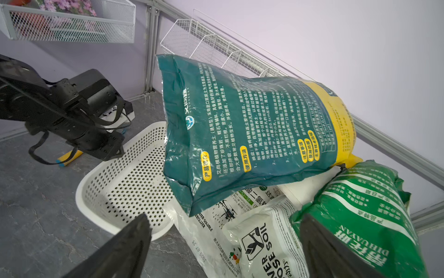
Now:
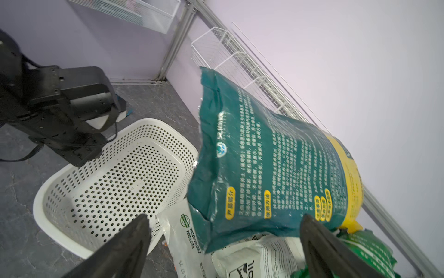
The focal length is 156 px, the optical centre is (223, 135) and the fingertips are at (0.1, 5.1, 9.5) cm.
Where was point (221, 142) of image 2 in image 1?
[189, 115]
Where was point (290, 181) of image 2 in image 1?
[267, 132]
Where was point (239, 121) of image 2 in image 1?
[202, 91]
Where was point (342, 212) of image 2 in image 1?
[332, 148]
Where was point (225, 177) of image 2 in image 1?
[197, 144]
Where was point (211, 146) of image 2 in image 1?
[181, 122]
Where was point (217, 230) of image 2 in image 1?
[199, 193]
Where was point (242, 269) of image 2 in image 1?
[255, 233]
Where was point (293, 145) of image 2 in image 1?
[262, 97]
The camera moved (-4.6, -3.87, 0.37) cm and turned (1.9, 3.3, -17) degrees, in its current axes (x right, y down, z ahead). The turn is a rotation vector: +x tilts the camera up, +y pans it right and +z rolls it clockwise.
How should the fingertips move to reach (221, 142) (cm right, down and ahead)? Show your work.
In image 1: (189, 115)
Lens distortion: small
With the camera's turn undone = (189, 115) rotated by (-1.9, -3.3, 17) degrees = (186, 109)
Shift in x = 186 - 221 = -35 px
Pixels from centre = 186 - 223 = -37 px
Depth = (focal length · move right - pixels from centre · move ahead) / shift = (156 · (-4.6) - (-37) · 0.37) / (-35) = (-717.6 - (-13.69)) / (-35) = -703.91 / (-35) = 20.1 cm
Right of the camera = (x - centre x) · depth / focal length = (221 - 223) · 20.1 / 156 = -0.3 cm
Down from the camera = (y - centre y) · depth / focal length = (142 - 135) · 20.1 / 156 = 0.9 cm
From the fingertips = (right, down, depth) - fingertips = (-0.3, 0.9, 20.1) - (0.1, 5.1, 9.5) = (-0.4, -4.2, 10.6) cm
Between the fingers? no
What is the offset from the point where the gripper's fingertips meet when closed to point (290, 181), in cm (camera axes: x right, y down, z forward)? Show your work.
In image 1: (267, 132)
Lens distortion: small
With the camera's turn undone = (267, 132) rotated by (-1.9, -3.3, 17) degrees = (256, 149)
Shift in x = 256 - 290 = -34 px
Pixels from centre = 256 - 223 = 33 px
Depth = (focal length · move right - pixels from centre · move ahead) / shift = (156 · (-4.6) - 33 · 0.37) / (-34) = (-717.6 - 12.21) / (-34) = -729.81 / (-34) = 21.5 cm
Right of the camera ≈ 9.4 cm
Down from the camera ≈ 6.0 cm
From the fingertips = (right, down, depth) - fingertips = (9.4, 6.0, 21.5) - (0.1, 5.1, 9.5) = (9.3, 0.9, 12.0) cm
Between the fingers? no
